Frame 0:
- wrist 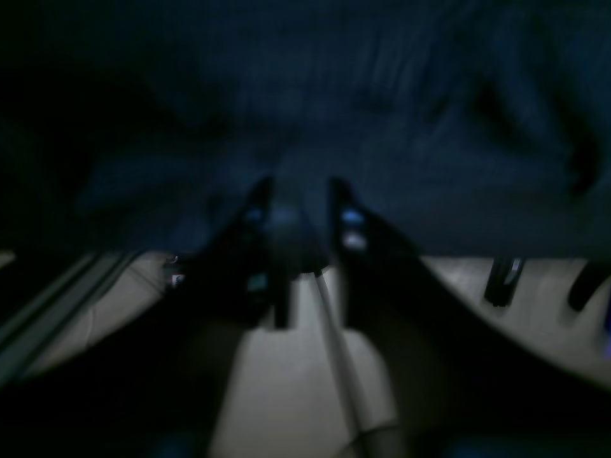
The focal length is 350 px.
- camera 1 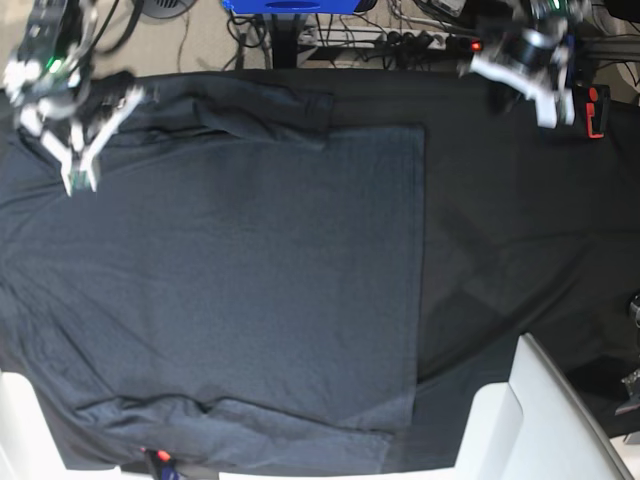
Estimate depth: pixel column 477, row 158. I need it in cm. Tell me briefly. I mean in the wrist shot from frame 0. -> 21.0 cm from the camera.
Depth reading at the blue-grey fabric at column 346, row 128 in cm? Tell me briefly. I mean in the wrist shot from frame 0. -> Roughly 19.1 cm.
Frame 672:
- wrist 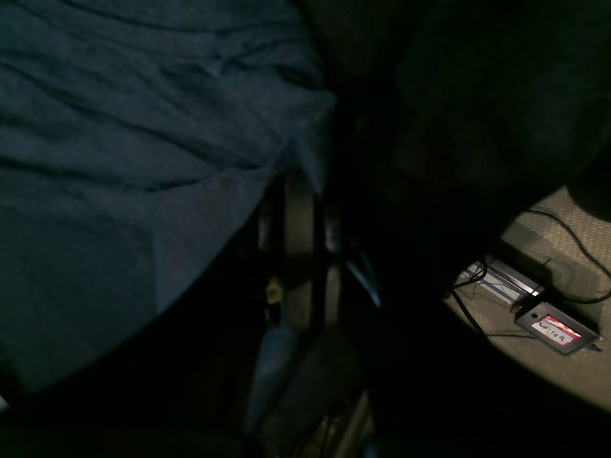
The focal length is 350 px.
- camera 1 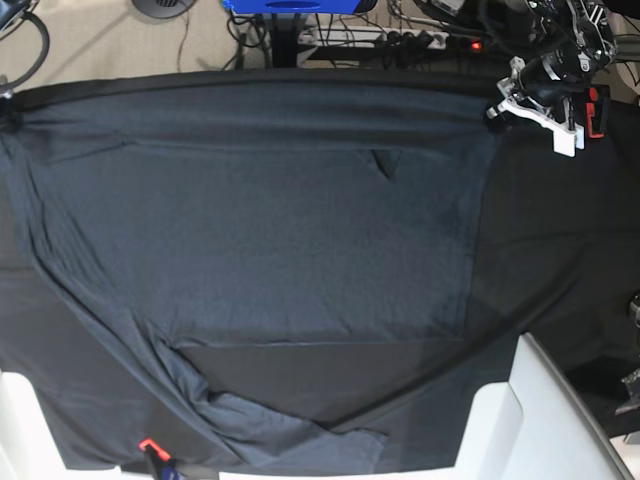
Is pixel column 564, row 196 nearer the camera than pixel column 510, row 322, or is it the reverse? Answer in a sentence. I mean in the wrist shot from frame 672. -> That's pixel column 564, row 196.
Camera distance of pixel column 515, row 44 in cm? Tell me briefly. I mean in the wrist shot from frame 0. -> About 18.7 cm from the camera.
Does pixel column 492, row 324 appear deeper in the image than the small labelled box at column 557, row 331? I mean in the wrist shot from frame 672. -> Yes
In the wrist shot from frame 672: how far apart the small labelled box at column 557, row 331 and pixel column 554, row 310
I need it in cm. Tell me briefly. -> About 5.3 cm, straight-line.
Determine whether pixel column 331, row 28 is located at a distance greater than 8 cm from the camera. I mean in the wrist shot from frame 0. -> Yes
